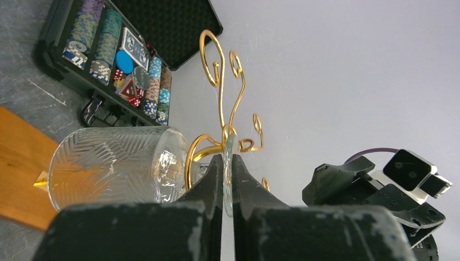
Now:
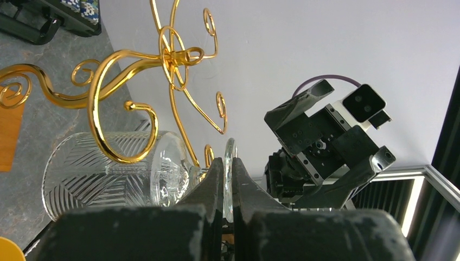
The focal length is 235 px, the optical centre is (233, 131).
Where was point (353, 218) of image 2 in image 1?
on the gripper
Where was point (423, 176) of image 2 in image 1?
out of view
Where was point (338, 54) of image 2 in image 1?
[377, 147]
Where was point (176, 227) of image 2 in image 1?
on the gripper
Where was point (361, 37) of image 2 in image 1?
[399, 131]
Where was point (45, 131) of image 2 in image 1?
hidden
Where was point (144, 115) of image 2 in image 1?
hidden
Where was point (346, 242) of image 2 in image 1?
on the gripper
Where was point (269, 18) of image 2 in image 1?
[306, 117]
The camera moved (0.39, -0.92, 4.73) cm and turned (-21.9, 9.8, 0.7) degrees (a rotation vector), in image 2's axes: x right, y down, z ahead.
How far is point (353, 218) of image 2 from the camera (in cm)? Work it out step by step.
Same point in image 1: it moves with the camera, so can't triangulate
Depth ≈ 3.3 cm
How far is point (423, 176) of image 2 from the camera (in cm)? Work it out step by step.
Same point in image 1: out of view, so can't triangulate
Depth ≈ 77.6 cm
